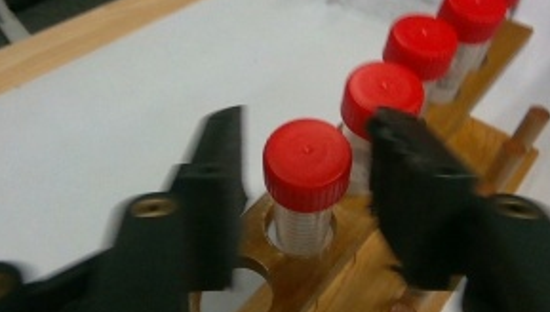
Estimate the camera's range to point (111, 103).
Roughly 0.297m.
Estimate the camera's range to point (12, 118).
Roughly 0.287m.
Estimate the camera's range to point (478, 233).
Roughly 0.068m.
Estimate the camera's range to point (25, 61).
Roughly 0.363m.
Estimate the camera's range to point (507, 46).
Roughly 0.195m.
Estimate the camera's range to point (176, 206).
Roughly 0.070m.
